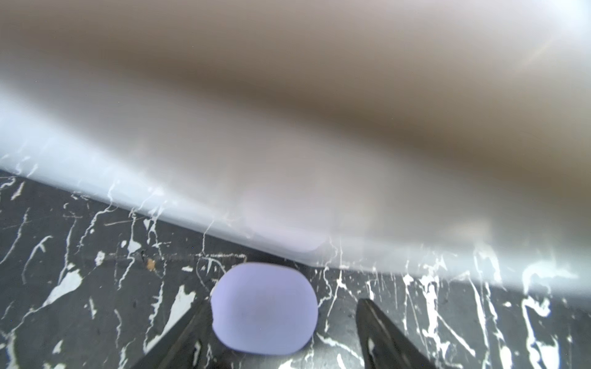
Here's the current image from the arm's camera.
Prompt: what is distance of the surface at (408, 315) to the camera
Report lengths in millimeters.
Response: About 120 mm.

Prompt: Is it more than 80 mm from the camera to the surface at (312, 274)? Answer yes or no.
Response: Yes.

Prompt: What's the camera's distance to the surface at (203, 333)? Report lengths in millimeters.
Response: About 82 mm.

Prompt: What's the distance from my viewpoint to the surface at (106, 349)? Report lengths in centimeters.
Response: About 11.3 cm.

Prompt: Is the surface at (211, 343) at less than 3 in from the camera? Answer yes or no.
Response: No.

